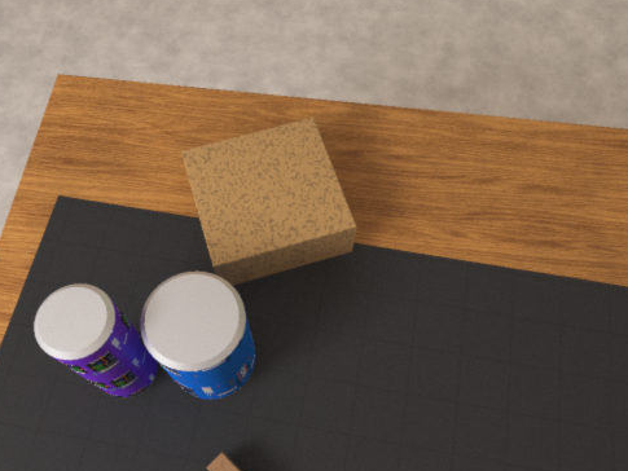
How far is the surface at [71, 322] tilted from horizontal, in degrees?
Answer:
0
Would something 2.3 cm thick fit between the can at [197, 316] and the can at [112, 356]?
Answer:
Nope.
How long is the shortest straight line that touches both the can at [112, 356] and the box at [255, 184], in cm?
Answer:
8.0
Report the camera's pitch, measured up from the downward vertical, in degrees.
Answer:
27
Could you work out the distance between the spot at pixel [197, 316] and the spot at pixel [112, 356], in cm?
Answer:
6.4
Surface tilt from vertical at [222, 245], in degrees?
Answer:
90
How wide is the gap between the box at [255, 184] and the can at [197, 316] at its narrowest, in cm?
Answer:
2.8
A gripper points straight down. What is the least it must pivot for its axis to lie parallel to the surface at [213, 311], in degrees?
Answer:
90
